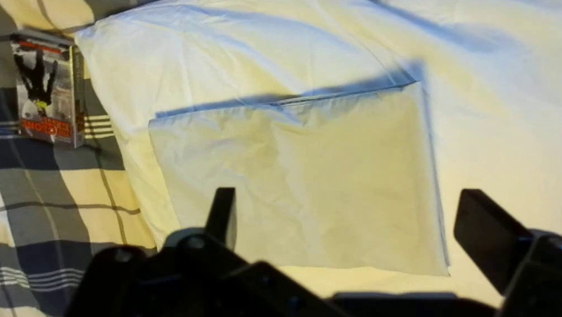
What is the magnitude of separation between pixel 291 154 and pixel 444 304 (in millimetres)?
419

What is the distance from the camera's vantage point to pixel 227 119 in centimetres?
52.3

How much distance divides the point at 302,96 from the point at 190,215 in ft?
0.792

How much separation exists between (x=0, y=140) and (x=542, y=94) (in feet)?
2.666

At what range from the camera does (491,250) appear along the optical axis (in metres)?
0.137

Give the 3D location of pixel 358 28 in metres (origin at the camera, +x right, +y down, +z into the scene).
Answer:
(0.090, -0.150, 0.480)

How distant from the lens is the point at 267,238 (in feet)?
1.898

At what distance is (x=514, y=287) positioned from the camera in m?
0.091

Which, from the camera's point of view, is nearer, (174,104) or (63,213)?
(174,104)

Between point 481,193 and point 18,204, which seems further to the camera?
point 18,204

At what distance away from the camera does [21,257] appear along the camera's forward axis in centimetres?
79.0

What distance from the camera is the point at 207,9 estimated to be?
53.1 cm

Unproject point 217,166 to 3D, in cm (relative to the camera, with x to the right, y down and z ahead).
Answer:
(-8.6, 1.1, 55.1)

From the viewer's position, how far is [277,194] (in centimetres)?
54.4

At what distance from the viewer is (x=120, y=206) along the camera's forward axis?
28.28 inches

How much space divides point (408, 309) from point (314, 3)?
0.455 metres

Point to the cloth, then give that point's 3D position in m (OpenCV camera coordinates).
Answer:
[320,181], at (0.049, 0.030, 0.519)

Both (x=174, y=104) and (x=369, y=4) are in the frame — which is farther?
(x=174, y=104)
